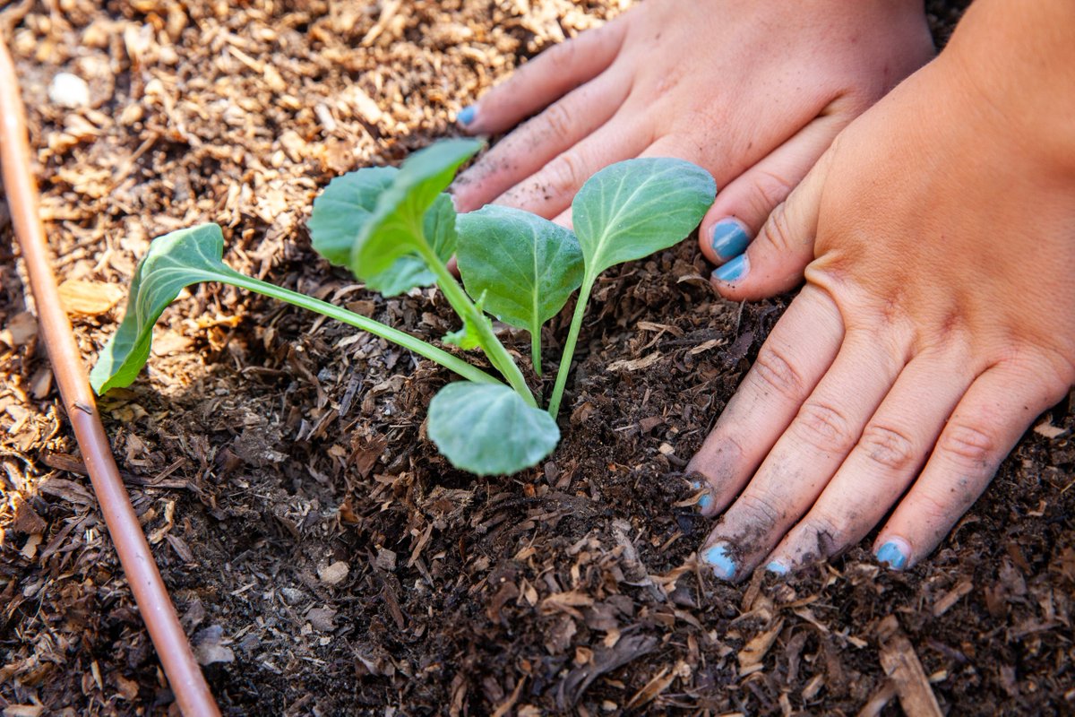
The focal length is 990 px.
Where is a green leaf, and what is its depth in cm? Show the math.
Position in the image: (209, 265)
Endpoints: (128, 298), (499, 382)
Span in the image = sqrt((499 - 128)^2 + (382 - 298)^2) = 380 px
Physical span ≈ 9.4 cm
Depth = focal length * physical span / span in the image = 990 * 9.4 / 380 = 24.5 cm
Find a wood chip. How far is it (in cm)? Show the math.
Position in the image: (90, 297)
Endpoints: (60, 297), (123, 297)
Span in the image = 123 - 60 = 63 px
Physical span ≈ 1.8 cm
Depth = focal length * physical span / span in the image = 990 * 1.8 / 63 = 28.3 cm
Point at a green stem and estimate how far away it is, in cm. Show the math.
Position in the image: (362, 326)
Endpoints: (211, 276), (500, 382)
Span in the image = sqrt((500 - 211)^2 + (382 - 276)^2) = 308 px
Physical span ≈ 7.3 cm
Depth = focal length * physical span / span in the image = 990 * 7.3 / 308 = 23.5 cm
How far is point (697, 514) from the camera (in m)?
0.238
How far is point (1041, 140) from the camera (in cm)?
21.8
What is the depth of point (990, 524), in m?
0.230
